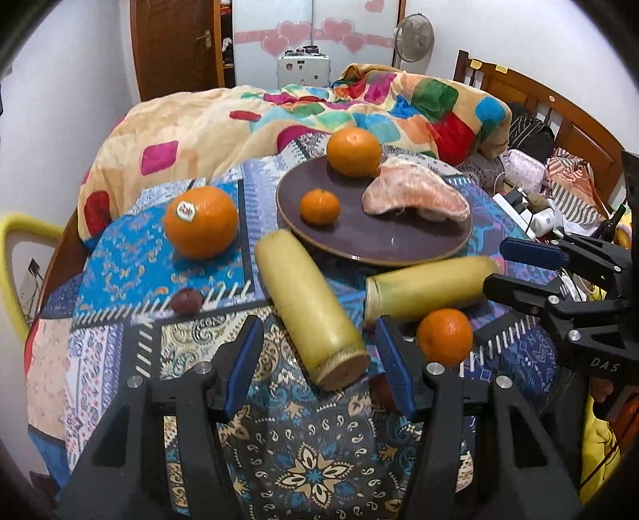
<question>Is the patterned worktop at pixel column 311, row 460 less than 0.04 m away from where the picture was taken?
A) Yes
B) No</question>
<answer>B)</answer>
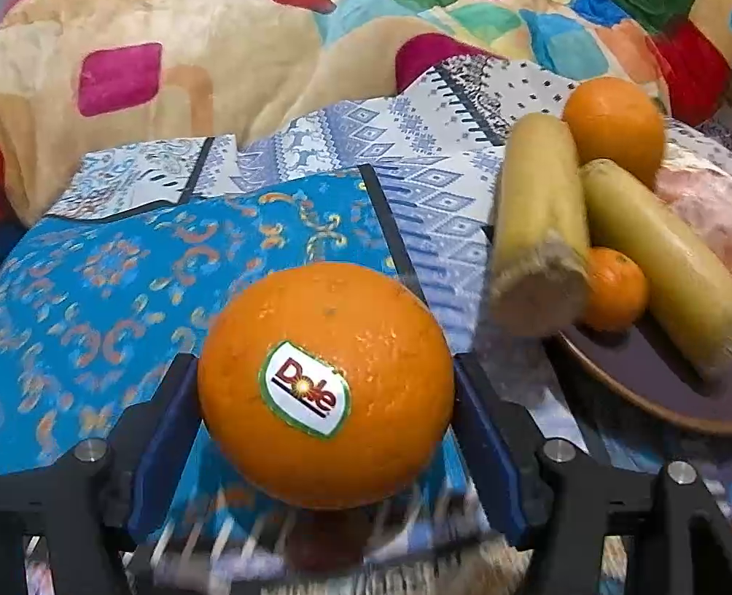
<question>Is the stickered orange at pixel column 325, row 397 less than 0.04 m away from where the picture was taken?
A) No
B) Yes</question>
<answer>A)</answer>
